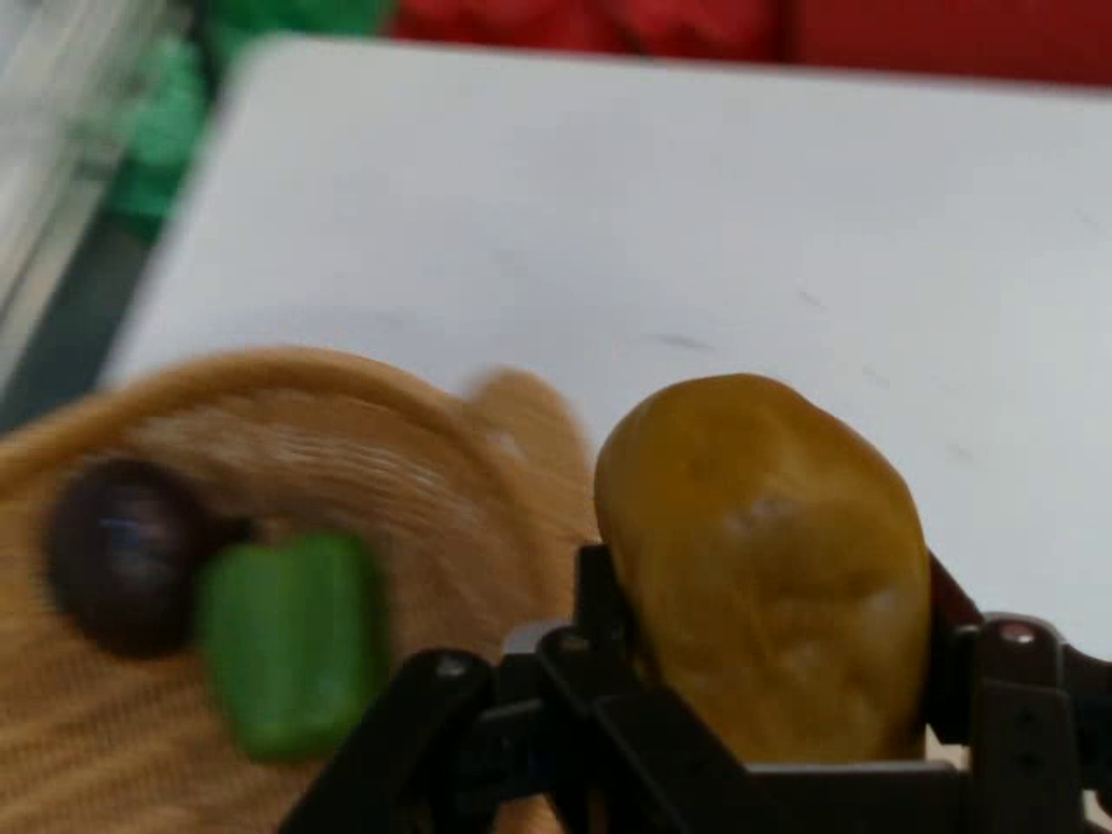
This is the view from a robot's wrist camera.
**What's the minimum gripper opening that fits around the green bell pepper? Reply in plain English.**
I'd say 7.0 centimetres.

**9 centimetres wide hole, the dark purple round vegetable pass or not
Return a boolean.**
True

